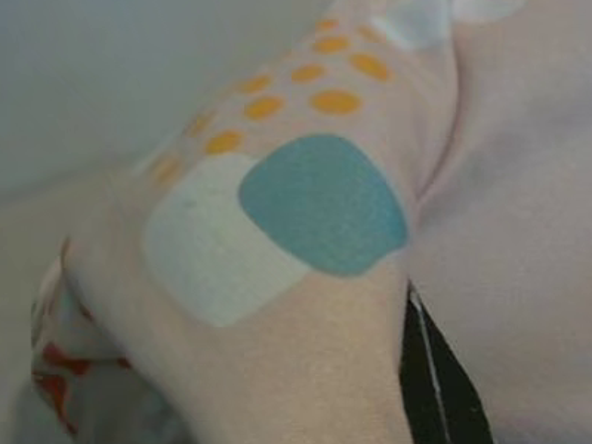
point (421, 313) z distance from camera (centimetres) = 7
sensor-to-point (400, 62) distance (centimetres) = 11
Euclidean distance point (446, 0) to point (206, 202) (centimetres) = 8
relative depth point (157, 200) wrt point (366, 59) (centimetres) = -3
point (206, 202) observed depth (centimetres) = 8
